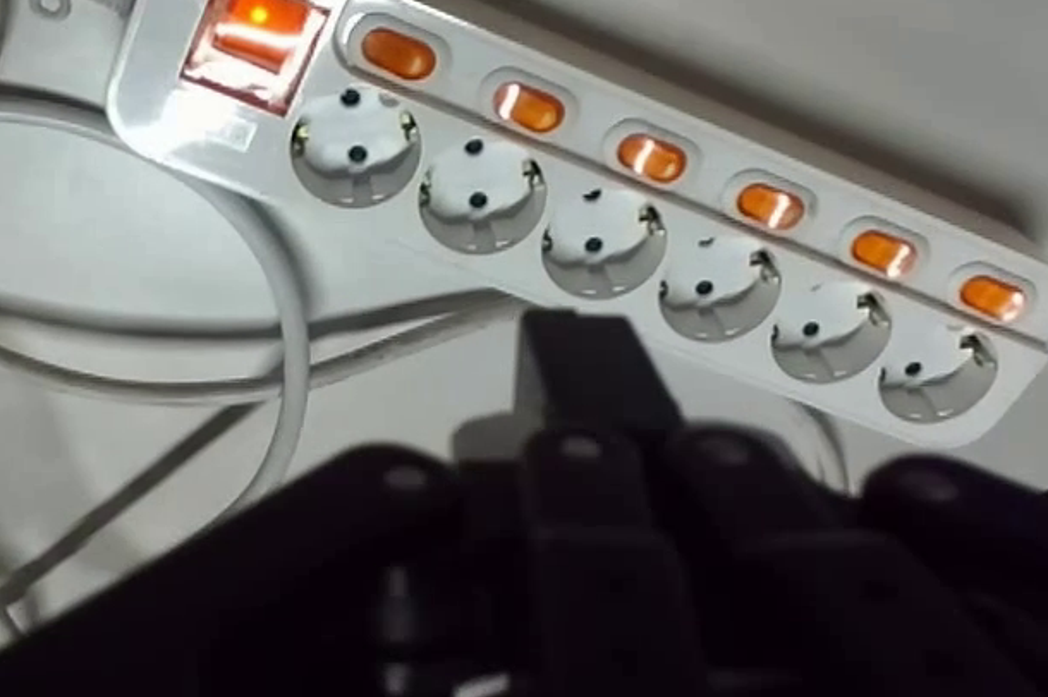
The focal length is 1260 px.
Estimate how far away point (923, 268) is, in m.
0.402
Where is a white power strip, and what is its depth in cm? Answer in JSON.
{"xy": [329, 84], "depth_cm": 36.7}
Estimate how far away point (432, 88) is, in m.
0.371
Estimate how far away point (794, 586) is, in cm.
9.9
